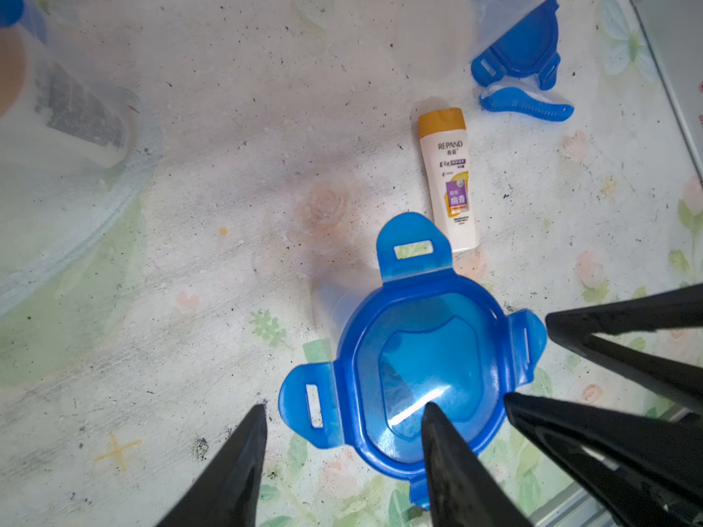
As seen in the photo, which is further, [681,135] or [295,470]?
[681,135]

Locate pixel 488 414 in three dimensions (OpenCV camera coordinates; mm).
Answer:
(61, 63, 134)

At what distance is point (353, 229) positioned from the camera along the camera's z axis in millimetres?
266

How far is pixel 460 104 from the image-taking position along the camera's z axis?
0.940ft

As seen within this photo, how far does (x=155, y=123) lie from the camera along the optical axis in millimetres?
222

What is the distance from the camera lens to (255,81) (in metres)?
0.24

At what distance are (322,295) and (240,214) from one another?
94 mm

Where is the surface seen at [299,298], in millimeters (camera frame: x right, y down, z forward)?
(-46, 28, 257)

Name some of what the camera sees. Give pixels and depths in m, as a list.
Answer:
- lid (419,365): 0.126 m
- blue toothbrush (523,104): 0.289 m
- white orange-capped bottle (449,182): 0.260 m

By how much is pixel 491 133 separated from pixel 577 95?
11.8cm

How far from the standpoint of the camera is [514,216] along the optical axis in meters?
0.31

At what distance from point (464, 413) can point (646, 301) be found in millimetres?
80

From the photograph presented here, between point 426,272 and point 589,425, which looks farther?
point 426,272

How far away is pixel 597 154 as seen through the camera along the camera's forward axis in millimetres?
333

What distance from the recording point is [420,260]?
0.12 meters

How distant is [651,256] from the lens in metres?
0.36

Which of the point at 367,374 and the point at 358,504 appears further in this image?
the point at 358,504

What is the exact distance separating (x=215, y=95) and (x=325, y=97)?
8.9 cm
